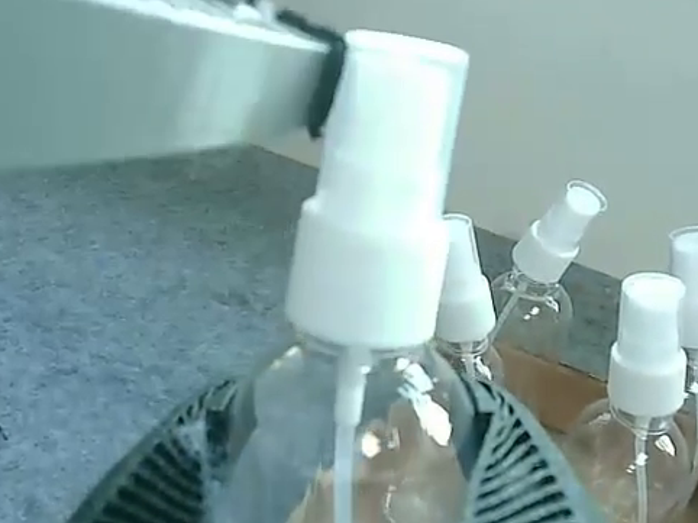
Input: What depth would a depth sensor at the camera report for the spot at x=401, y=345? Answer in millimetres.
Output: 98mm
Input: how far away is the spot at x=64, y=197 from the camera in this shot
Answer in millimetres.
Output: 513mm
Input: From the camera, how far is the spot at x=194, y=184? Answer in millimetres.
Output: 549mm
